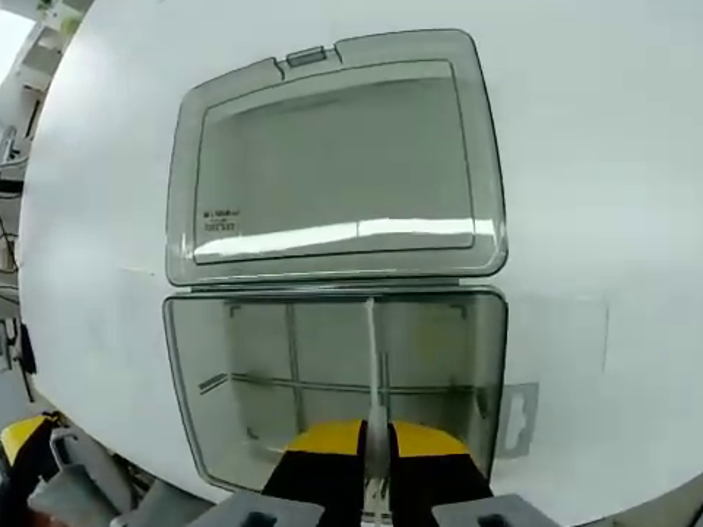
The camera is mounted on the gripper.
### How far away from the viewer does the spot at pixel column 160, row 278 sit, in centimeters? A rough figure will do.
about 20 cm

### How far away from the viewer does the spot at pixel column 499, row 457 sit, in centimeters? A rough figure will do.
about 10 cm

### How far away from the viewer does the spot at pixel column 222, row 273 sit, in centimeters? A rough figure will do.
about 15 cm

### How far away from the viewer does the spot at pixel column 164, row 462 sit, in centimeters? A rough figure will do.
about 21 cm

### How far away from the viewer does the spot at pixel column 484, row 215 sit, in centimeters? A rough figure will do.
about 11 cm

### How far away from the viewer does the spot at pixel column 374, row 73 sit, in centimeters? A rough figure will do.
about 13 cm

